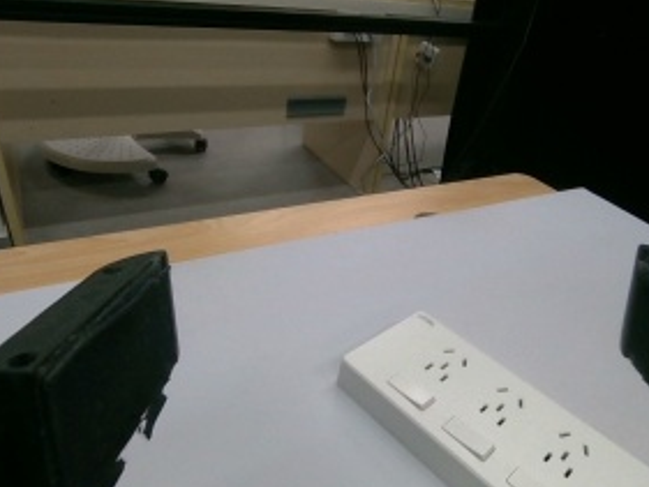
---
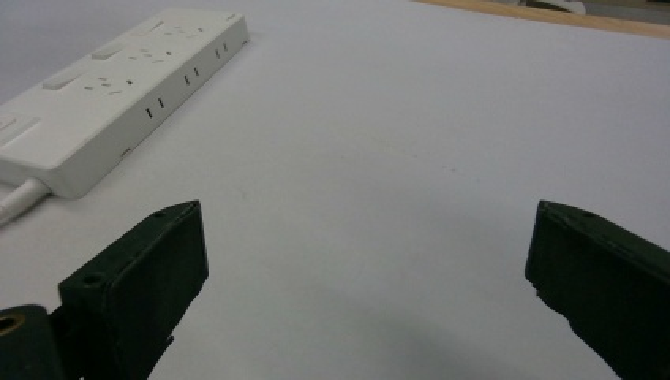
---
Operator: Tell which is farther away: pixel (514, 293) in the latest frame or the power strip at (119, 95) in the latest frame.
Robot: the power strip at (119, 95) in the latest frame
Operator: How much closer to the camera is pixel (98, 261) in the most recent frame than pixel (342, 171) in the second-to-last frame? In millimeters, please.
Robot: 2024 mm
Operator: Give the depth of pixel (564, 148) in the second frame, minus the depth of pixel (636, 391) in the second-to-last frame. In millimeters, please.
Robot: -161 mm
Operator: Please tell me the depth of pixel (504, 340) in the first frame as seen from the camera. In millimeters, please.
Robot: 401 mm
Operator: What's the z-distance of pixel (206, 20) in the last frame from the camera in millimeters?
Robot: 304 mm
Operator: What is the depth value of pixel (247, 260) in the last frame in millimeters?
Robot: 161 mm
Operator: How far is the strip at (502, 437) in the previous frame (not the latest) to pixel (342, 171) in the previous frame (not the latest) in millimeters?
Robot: 1846 mm
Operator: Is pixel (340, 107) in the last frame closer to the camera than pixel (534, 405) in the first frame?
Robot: yes
